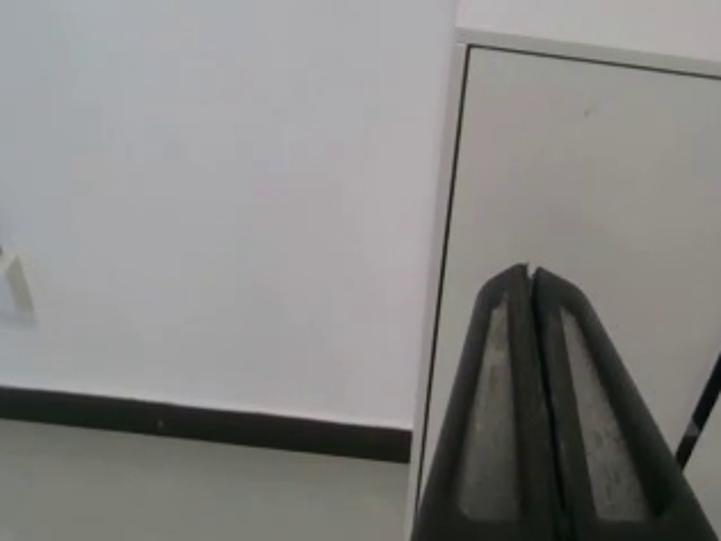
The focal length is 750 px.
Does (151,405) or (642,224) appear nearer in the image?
(642,224)

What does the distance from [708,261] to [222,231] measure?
0.536 m

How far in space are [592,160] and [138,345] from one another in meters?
0.689

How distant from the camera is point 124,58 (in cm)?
76.1

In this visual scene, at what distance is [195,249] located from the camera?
878mm

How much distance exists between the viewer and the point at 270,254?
867 mm

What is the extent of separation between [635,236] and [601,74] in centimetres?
11.8

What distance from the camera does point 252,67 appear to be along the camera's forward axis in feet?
2.442

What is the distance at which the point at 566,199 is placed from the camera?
0.477 m

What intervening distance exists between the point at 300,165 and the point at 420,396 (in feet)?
1.023

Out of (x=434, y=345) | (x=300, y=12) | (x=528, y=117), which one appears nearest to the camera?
(x=528, y=117)

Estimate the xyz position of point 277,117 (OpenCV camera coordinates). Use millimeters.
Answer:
(-79, -149, 769)

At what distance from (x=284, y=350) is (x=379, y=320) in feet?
0.435

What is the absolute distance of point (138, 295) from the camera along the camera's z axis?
0.932 meters

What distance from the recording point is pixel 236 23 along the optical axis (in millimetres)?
724

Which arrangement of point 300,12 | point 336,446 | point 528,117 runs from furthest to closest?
point 336,446
point 300,12
point 528,117

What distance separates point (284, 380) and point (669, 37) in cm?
67.6

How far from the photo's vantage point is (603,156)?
1.497ft

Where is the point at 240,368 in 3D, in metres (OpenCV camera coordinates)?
(-0.150, 0.126, 0.979)

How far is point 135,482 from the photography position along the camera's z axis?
3.314 feet

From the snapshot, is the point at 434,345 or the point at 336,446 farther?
the point at 336,446

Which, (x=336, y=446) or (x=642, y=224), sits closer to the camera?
(x=642, y=224)

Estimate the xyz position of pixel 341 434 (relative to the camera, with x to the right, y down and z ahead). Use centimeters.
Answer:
(-2.5, 22.3, 101.8)
